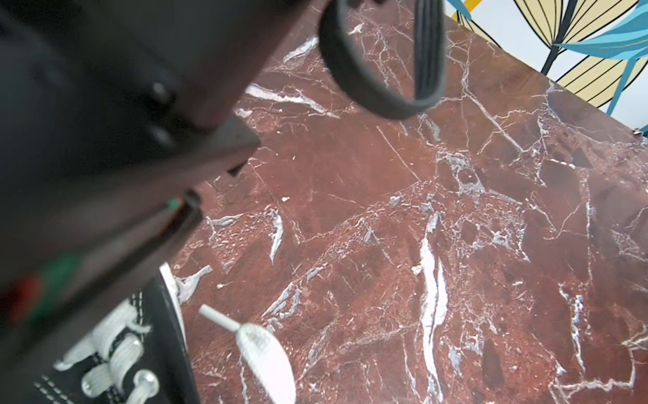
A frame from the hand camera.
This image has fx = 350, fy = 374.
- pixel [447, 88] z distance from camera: 15.4 in.
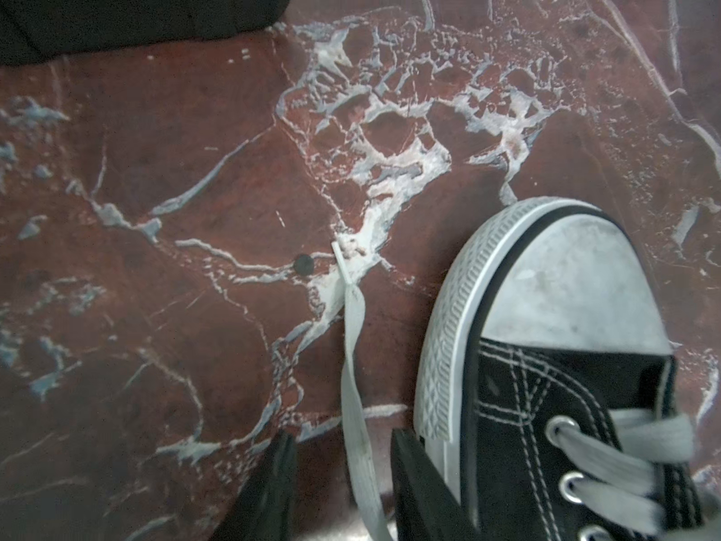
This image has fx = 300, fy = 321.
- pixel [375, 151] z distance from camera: 5.5 in.
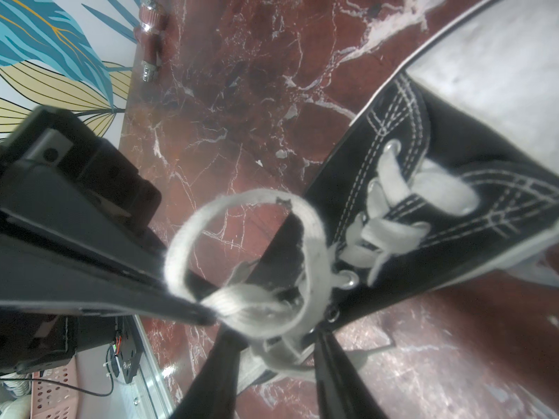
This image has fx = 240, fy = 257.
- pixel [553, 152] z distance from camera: 2.8 in.
